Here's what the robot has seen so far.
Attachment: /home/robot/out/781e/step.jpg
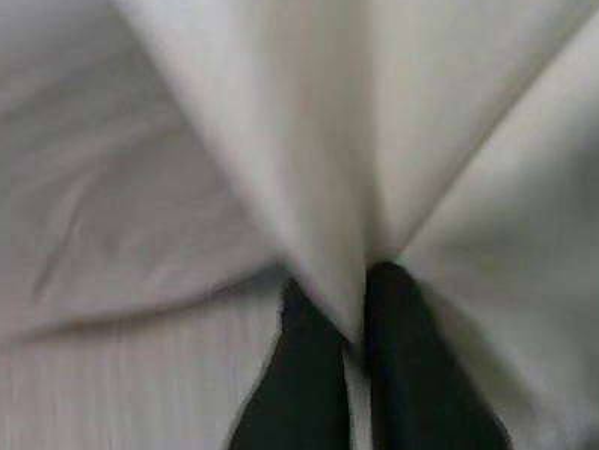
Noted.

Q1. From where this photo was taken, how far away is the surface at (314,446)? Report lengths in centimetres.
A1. 6.4 centimetres

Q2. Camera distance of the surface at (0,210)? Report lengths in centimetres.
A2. 25.1 centimetres

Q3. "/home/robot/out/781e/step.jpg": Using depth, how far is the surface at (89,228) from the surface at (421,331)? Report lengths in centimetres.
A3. 22.4 centimetres

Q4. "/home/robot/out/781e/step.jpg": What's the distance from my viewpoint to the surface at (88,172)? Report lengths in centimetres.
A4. 23.0 centimetres

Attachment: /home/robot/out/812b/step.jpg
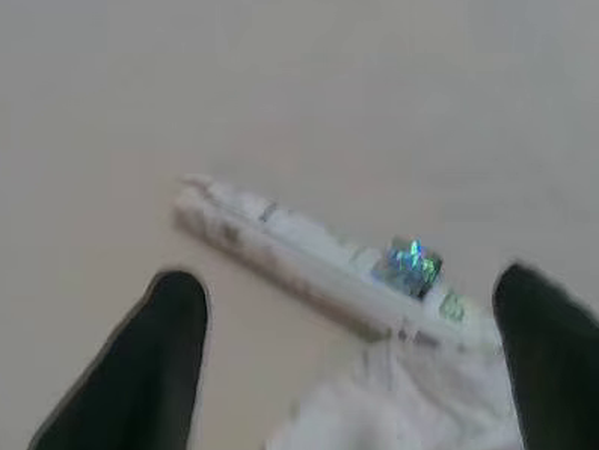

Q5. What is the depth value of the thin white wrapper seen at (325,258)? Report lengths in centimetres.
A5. 23.5 centimetres

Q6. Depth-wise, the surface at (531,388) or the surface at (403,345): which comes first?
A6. the surface at (531,388)

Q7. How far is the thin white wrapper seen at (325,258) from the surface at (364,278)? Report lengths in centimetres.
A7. 1.7 centimetres

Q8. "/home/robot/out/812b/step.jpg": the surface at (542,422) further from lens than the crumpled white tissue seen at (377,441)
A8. no

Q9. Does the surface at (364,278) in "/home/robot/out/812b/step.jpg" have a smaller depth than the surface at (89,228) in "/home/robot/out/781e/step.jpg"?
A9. yes

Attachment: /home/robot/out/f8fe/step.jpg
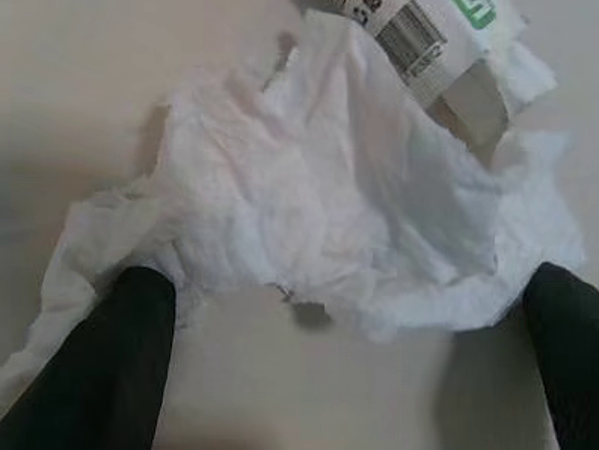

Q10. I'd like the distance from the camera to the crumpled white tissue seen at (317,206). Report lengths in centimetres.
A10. 9.6 centimetres

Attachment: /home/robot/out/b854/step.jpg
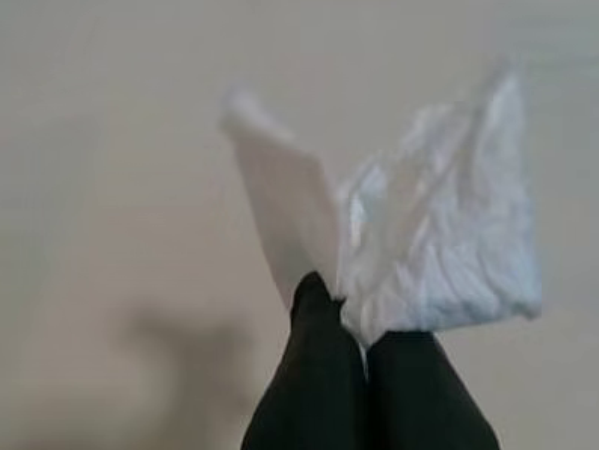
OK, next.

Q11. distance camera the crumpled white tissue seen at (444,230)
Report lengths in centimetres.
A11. 8.2 centimetres

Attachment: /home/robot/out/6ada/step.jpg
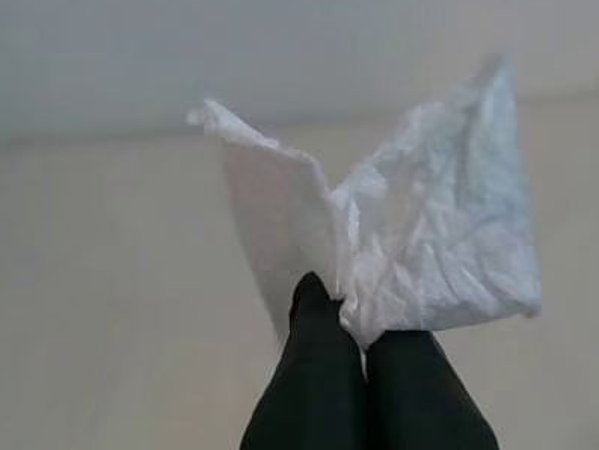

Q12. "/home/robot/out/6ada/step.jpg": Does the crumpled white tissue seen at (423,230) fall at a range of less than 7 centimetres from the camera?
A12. no

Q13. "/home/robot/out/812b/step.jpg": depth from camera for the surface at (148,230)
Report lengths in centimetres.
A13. 25.7 centimetres

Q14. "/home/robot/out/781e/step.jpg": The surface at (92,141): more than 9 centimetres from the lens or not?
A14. yes

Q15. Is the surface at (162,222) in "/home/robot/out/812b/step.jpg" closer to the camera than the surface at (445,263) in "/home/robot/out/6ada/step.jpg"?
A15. no

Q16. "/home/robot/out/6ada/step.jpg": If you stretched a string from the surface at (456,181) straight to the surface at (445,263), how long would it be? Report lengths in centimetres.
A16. 1.3 centimetres

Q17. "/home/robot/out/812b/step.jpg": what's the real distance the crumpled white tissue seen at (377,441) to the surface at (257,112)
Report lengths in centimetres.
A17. 15.9 centimetres

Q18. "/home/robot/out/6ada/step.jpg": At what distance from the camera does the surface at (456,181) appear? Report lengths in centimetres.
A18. 8.8 centimetres

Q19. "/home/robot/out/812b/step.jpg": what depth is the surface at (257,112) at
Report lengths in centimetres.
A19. 29.0 centimetres

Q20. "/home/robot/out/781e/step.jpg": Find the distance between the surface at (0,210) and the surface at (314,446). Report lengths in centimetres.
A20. 22.6 centimetres

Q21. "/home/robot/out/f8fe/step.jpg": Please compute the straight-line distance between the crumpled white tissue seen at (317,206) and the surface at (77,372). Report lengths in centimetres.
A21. 4.3 centimetres

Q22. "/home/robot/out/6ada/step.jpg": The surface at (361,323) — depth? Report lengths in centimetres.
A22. 8.0 centimetres

